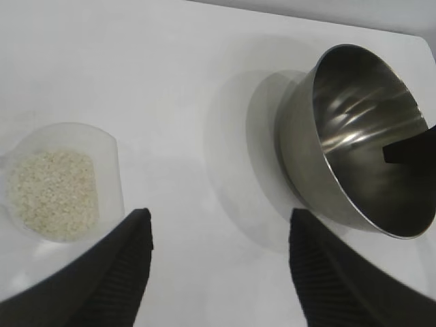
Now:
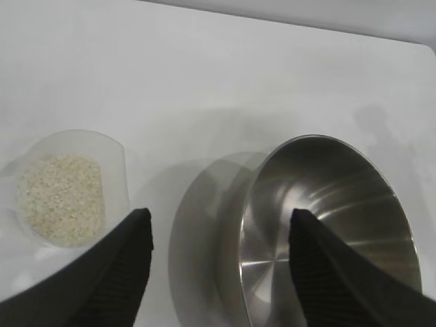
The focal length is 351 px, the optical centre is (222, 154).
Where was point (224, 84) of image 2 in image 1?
[218, 75]
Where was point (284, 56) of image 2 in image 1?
[278, 47]
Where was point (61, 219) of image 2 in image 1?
[54, 214]
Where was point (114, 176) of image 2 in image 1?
[108, 170]
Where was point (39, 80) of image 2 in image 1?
[28, 73]
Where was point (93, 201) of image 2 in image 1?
[86, 195]
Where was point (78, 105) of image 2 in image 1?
[69, 98]
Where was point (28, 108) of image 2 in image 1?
[18, 101]
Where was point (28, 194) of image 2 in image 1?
[19, 188]
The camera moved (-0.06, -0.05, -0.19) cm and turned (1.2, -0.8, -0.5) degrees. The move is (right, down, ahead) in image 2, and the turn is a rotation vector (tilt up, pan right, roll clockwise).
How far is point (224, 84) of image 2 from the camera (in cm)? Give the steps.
Same point in image 1: (218, 75)
Lens distortion: small
With the camera's turn undone = (218, 75) rotated by (-1.2, 0.8, 0.5) degrees = (224, 83)
Shift in y = 83 - 84 = -1 px, too small to triangulate
Depth: about 39.7 cm
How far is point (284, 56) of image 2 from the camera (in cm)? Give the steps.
Same point in image 1: (278, 47)
Lens distortion: small
With the camera's turn undone = (278, 47) rotated by (-1.2, 0.8, 0.5) degrees = (284, 55)
Shift in y = 55 - 56 = -1 px, too small to triangulate
Depth: about 47.0 cm
